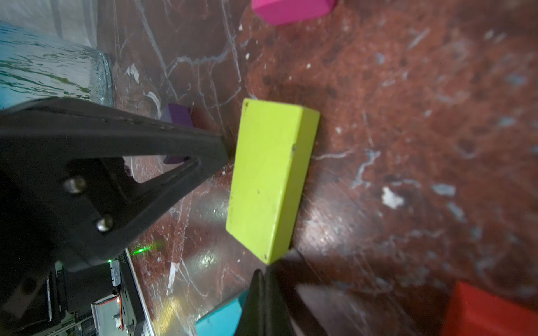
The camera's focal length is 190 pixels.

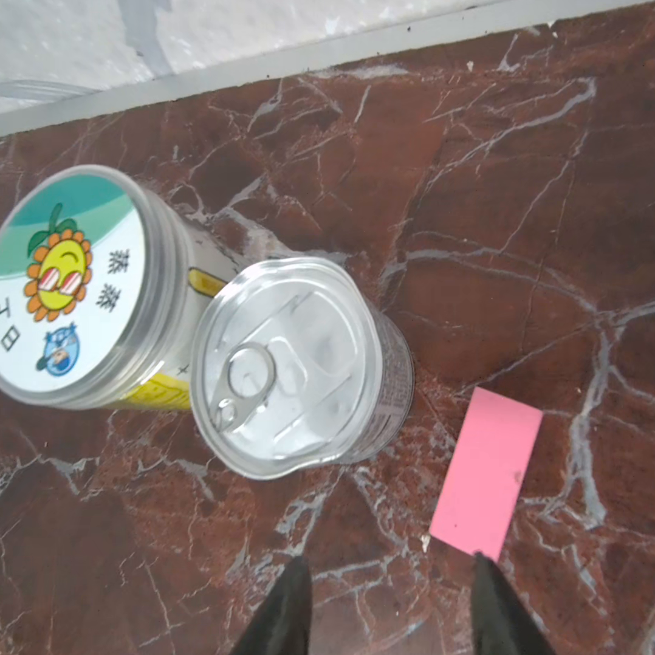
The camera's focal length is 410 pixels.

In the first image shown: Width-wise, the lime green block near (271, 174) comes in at 32 millimeters.
